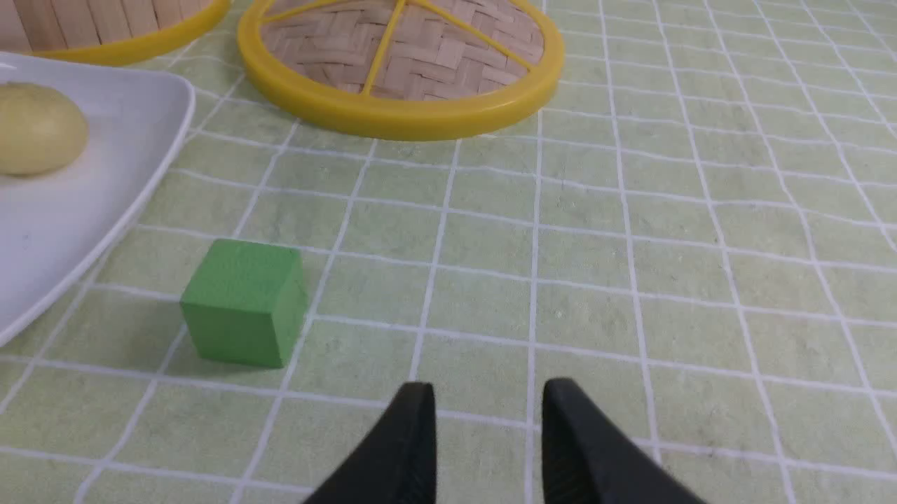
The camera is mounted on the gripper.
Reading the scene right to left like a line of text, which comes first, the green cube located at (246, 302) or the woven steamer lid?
The woven steamer lid.
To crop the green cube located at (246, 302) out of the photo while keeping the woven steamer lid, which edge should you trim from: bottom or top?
Bottom.
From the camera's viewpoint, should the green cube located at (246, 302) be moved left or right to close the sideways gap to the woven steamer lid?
Right.
